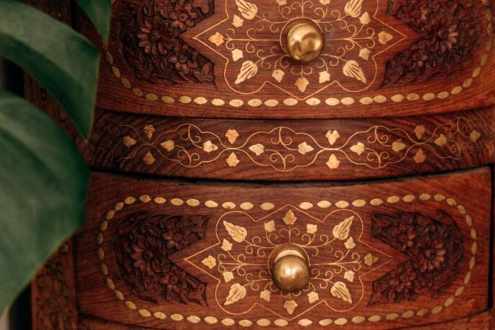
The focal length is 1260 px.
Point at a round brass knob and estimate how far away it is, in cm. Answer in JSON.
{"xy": [291, 270], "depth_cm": 79.7}
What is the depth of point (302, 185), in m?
0.815
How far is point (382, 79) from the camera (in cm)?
80.1
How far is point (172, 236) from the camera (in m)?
0.829
